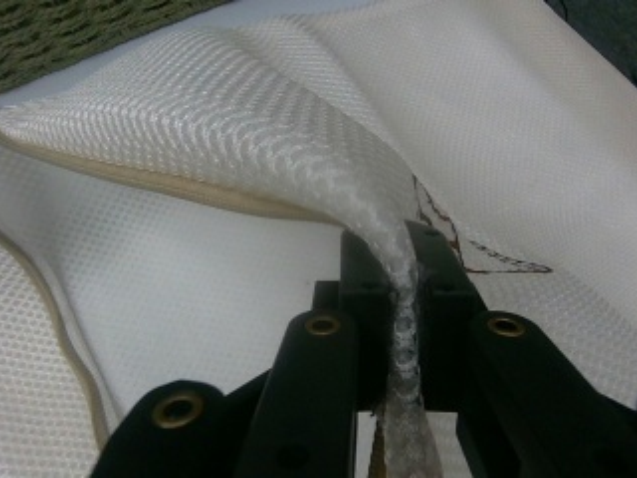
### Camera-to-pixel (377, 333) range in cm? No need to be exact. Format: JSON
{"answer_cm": 8}

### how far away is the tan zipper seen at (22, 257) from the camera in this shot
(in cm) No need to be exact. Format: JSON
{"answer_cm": 23}

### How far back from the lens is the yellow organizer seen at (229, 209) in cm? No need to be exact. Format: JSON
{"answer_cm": null}

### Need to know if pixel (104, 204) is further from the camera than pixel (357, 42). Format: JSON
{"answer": false}

